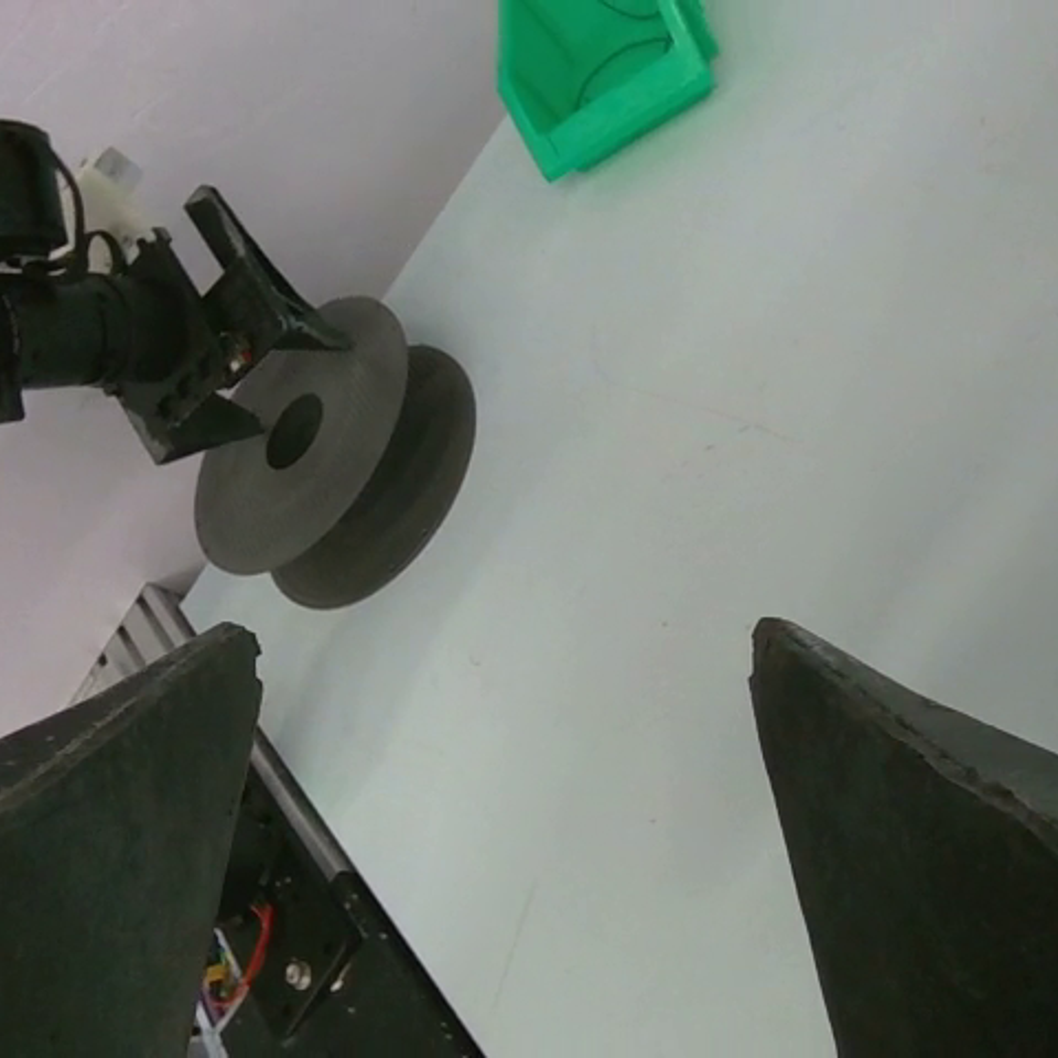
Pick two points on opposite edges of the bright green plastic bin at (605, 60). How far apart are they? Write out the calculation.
Real size: about 13.2 cm
Opposite edges: (499, 90), (710, 90)
Apparent size = 710 - 499 = 211 px
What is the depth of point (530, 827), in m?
0.45
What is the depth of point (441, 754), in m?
0.51
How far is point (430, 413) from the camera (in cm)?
61.5
